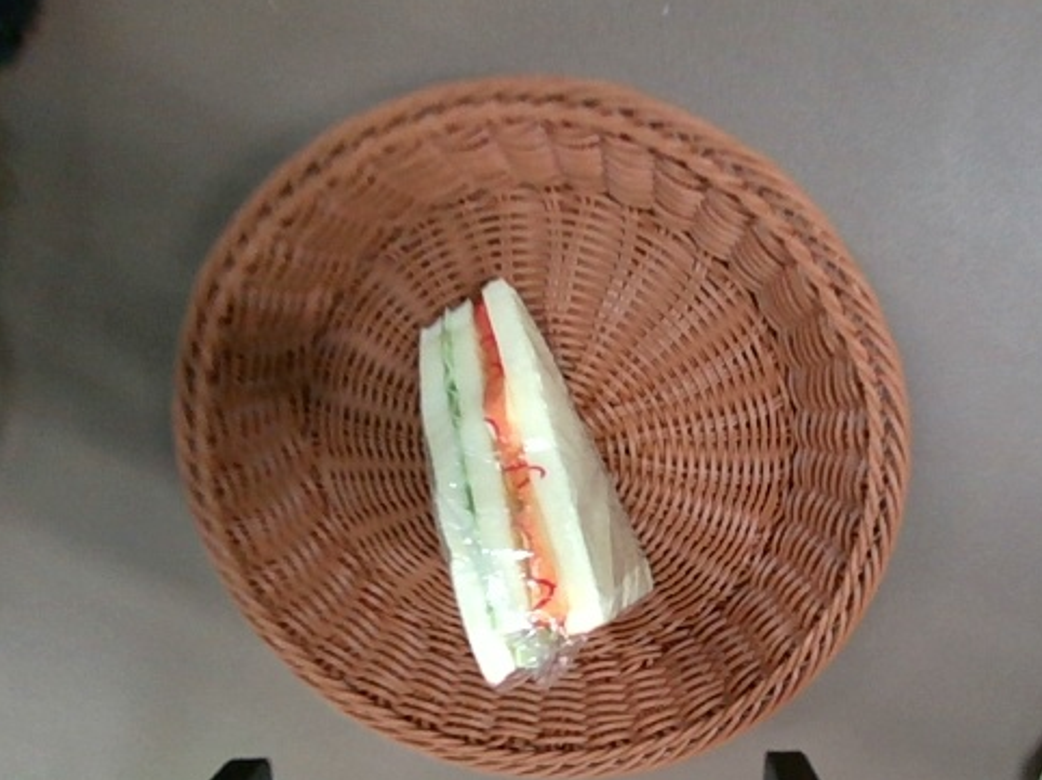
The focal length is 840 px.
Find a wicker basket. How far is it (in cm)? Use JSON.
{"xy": [794, 348], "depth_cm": 33.9}
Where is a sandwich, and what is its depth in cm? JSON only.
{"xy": [519, 489], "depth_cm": 29.3}
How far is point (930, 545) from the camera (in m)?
0.393
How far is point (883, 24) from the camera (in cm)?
31.7
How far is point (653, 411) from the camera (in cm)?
35.6
